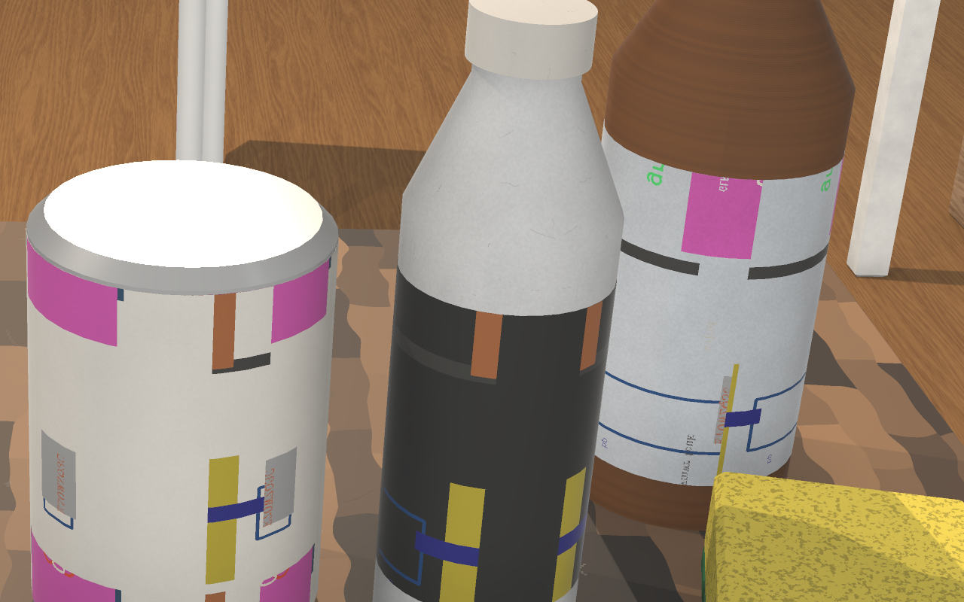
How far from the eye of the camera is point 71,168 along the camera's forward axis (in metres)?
2.480

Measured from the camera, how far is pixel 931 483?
0.599 metres

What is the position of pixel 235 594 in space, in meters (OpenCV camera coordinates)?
(-0.060, 0.072, 0.471)

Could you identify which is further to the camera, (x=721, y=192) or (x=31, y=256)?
(x=721, y=192)

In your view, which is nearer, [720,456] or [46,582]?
[46,582]

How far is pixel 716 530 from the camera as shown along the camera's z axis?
1.670ft

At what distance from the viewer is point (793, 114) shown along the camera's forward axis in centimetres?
51.0

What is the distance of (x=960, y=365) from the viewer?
2176 millimetres

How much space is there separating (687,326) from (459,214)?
0.111m

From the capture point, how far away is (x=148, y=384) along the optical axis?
1.448 ft

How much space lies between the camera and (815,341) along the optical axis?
686mm

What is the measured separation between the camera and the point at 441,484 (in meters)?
0.474

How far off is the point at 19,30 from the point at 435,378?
2.634 metres

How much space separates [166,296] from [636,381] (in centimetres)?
16.4

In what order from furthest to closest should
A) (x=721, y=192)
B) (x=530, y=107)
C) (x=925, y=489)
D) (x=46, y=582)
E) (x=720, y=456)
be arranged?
(x=925, y=489) → (x=720, y=456) → (x=721, y=192) → (x=46, y=582) → (x=530, y=107)

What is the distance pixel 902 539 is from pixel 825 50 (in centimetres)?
13.2

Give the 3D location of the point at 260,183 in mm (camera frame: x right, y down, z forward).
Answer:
(-55, -29, 483)
